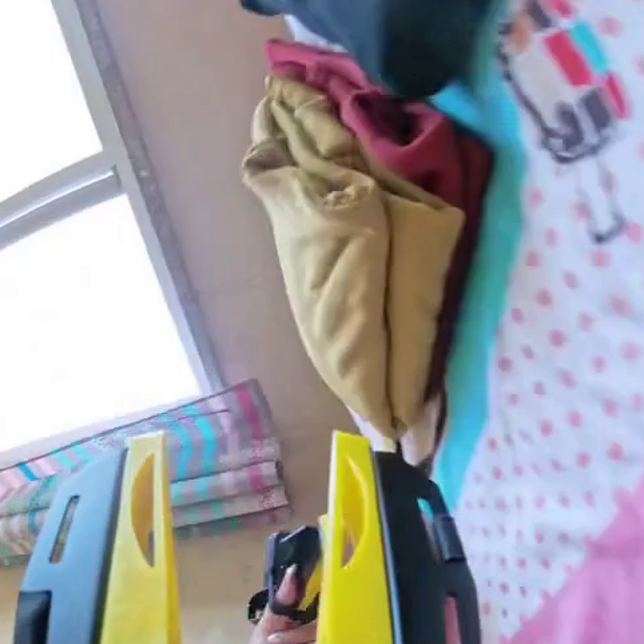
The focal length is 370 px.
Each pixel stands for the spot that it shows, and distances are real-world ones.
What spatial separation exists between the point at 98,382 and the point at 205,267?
0.59 m

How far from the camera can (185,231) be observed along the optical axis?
104.4cm

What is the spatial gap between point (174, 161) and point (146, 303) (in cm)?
47.2

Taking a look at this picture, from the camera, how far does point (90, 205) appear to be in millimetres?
1019

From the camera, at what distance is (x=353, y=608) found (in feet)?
0.19

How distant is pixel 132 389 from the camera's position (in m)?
1.22

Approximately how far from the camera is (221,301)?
1139mm

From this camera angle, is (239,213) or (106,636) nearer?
(106,636)

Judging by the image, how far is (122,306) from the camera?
3.754 feet

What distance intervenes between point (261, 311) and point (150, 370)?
0.45 m

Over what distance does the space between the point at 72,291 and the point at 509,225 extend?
1.26m

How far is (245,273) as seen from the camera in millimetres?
1121

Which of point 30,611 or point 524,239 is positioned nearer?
point 30,611

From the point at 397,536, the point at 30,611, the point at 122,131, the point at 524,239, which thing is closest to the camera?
the point at 30,611

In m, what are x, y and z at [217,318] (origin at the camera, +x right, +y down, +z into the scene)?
(-0.323, -0.018, 1.155)

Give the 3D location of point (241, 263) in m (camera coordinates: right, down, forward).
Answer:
(-0.231, -0.177, 1.109)

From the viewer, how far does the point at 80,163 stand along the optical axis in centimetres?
95.6

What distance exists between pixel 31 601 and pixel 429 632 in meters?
0.08

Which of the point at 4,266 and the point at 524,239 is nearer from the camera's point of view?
the point at 524,239

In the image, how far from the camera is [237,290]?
113.6 centimetres

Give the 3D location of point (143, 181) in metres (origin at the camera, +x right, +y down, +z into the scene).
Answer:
(-0.462, -0.420, 0.965)

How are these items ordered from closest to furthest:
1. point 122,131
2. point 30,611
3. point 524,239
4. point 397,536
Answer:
point 30,611 → point 397,536 → point 524,239 → point 122,131

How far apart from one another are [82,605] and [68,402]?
1.45 meters
